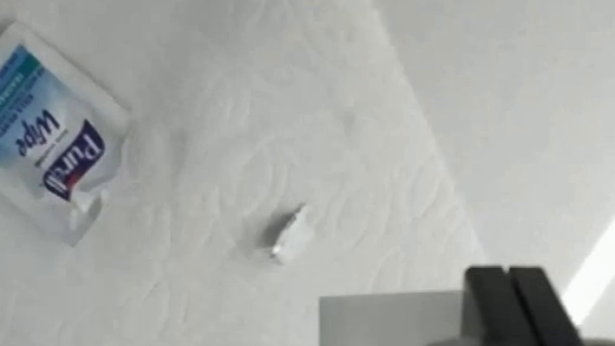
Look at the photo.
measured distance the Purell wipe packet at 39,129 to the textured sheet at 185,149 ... 4.7 cm
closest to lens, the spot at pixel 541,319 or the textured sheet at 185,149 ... the spot at pixel 541,319
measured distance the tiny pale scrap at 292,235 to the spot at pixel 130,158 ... 6.0 cm
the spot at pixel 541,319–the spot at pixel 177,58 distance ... 17.7 cm
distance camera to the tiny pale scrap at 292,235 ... 29.6 cm
